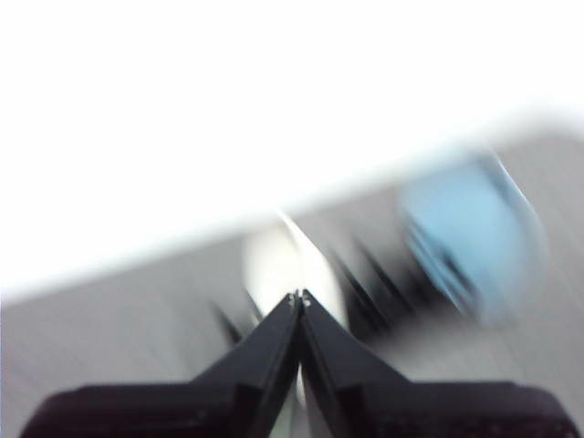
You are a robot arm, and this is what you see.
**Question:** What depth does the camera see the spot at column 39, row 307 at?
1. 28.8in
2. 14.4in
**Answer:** 1

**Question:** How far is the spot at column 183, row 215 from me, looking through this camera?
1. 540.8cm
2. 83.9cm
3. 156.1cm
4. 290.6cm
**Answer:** 2

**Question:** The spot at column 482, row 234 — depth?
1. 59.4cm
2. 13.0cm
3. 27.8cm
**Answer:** 1

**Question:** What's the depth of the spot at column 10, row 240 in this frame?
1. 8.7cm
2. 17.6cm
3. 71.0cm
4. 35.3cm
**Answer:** 3

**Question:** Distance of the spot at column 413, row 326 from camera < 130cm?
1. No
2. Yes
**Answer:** 2

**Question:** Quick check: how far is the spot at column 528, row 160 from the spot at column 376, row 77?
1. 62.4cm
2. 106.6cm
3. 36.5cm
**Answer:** 3

